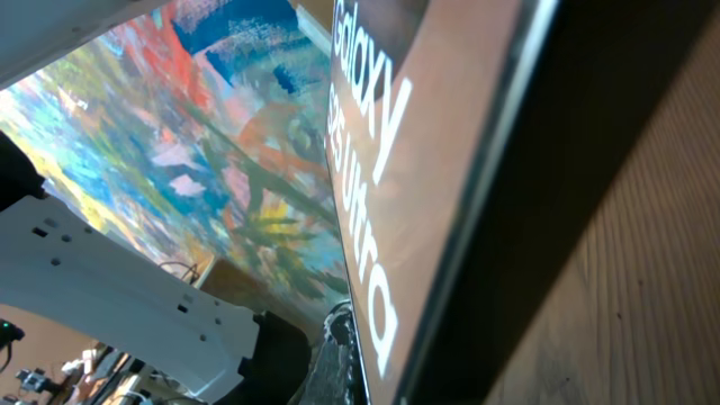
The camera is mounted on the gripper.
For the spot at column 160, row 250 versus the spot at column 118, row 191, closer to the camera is the spot at column 118, row 191.
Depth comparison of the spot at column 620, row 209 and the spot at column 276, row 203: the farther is the spot at column 276, row 203.
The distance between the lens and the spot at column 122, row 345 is 24.9 centimeters.
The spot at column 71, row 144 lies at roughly 130.2 centimeters from the camera.
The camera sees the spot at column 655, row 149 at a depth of 33.5 centimeters.
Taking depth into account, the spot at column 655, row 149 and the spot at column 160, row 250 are 189.8 centimeters apart.
